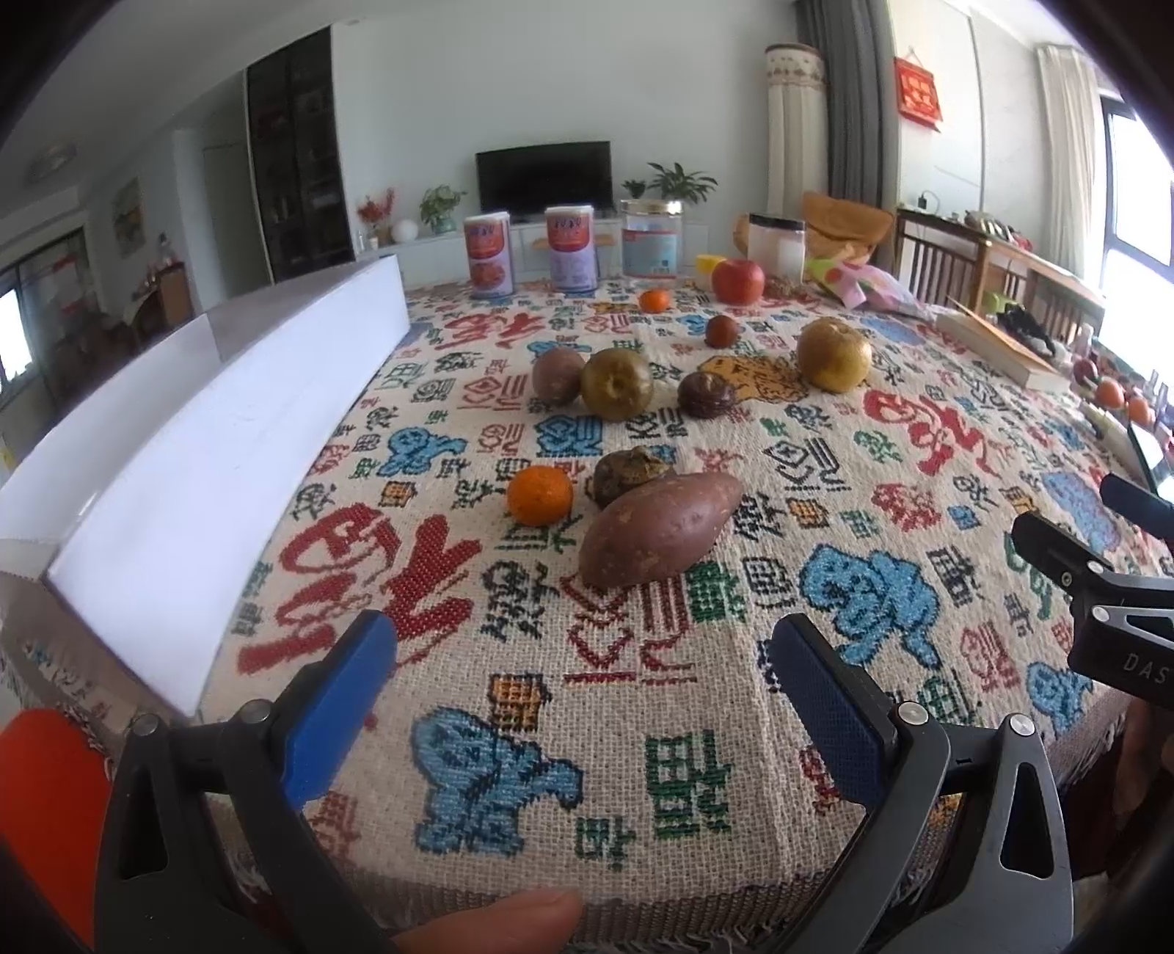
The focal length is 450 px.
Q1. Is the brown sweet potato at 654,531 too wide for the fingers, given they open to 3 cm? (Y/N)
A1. Y

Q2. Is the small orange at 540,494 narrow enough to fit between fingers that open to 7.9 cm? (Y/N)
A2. Y

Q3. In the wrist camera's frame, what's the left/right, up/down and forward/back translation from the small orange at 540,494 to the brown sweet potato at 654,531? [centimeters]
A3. 5 cm to the right, 1 cm down and 4 cm back

